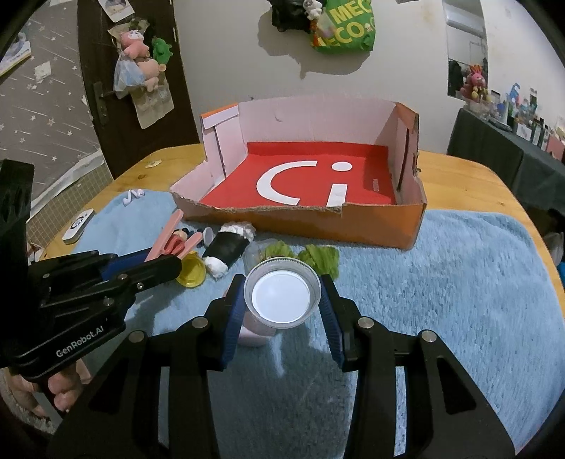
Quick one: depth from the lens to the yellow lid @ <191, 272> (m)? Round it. The yellow lid @ <191, 272> appears at a camera distance of 0.18m.
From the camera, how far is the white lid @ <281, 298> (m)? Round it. In camera coordinates, the white lid @ <281, 298> has a depth of 0.11m.
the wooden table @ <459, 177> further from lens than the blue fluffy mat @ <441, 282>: Yes
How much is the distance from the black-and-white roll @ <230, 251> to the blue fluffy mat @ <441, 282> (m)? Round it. Measured point to point, the black-and-white roll @ <230, 251> and the blue fluffy mat @ <441, 282> are 0.20m apart.
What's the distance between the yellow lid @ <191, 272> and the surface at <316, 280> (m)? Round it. In the real scene, the yellow lid @ <191, 272> and the surface at <316, 280> are separated by 0.12m, point to point.
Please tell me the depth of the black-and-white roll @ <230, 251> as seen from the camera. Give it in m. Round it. The range from the camera to the black-and-white roll @ <230, 251> is 0.20m.
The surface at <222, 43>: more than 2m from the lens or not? No
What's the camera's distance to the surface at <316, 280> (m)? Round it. Along the camera's viewing axis, the surface at <316, 280> is 0.11m out.
